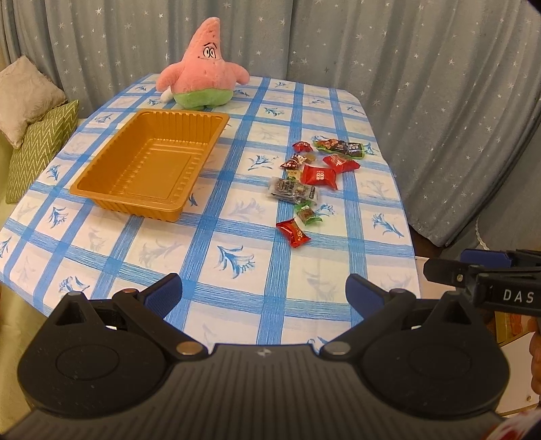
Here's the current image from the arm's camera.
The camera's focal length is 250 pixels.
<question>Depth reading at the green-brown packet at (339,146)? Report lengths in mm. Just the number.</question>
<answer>505</answer>
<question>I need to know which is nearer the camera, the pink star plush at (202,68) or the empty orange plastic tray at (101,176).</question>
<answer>empty orange plastic tray</answer>
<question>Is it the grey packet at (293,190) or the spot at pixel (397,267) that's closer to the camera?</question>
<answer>spot at pixel (397,267)</answer>
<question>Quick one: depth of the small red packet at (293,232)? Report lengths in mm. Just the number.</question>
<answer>356</answer>
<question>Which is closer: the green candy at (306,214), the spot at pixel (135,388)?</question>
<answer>spot at pixel (135,388)</answer>
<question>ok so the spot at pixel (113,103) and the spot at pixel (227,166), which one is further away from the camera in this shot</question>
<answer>spot at pixel (113,103)</answer>
